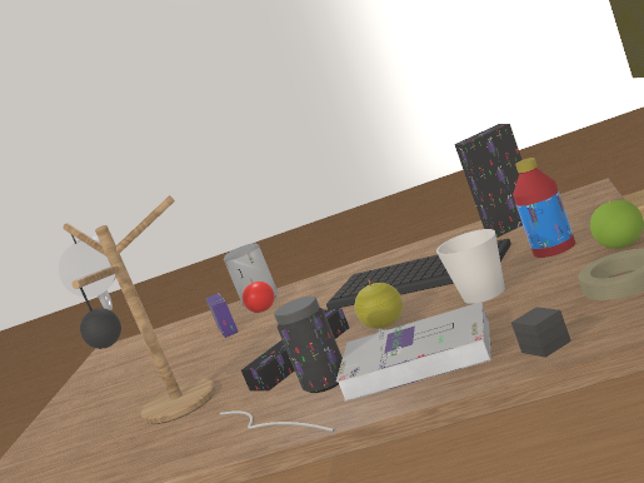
Prompt: Tell me if the book at pixel (415,352) is nearer to the camera than 50 cm.
A. Yes B. No
Response: B. No

Prompt: What distance is the cube at pixel (540,332) from the camera at?
A. 119 cm B. 81 cm
Response: A. 119 cm

Prompt: How much farther off is the box at pixel (221,315) than the point at (459,262)?
A. 32 cm B. 66 cm C. 133 cm
Response: A. 32 cm

Prompt: Estimate depth: the point at (266,473).
A. 247 cm B. 123 cm C. 995 cm D. 496 cm
Response: B. 123 cm

Prompt: How far back from the lens is the point at (314,299)?
A. 135 cm B. 82 cm C. 221 cm
Response: A. 135 cm

Prompt: i need the depth for the point at (96,290)
A. 156 cm B. 90 cm C. 270 cm
Response: A. 156 cm

Prompt: Can you estimate how far the cube at pixel (540,332) is from the box at pixel (221,315)?
A. 158 cm B. 72 cm
Response: B. 72 cm

